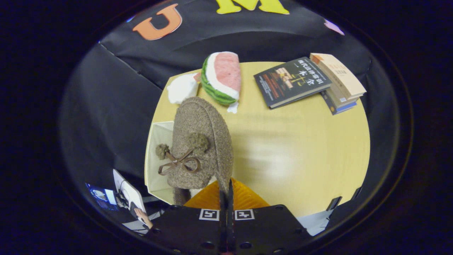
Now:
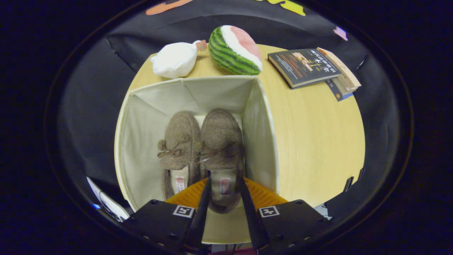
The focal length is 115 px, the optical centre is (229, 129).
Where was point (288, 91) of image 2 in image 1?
[267, 112]
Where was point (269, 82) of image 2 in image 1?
[250, 104]
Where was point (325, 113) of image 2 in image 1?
[308, 129]
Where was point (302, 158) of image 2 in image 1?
[268, 171]
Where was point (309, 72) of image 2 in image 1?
[287, 90]
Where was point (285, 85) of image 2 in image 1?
[265, 106]
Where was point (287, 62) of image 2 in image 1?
[268, 83]
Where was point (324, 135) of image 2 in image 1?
[300, 153]
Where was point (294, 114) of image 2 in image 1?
[267, 133]
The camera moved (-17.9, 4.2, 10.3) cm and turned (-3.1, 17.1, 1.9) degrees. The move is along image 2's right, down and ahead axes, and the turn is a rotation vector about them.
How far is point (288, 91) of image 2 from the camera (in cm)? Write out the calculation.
Same point in image 1: (267, 112)
Lens distortion: too large to triangulate
Depth ≈ 31.6 cm
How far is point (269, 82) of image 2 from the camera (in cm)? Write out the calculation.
Same point in image 1: (250, 104)
Lens distortion: too large to triangulate
Depth ≈ 32.2 cm
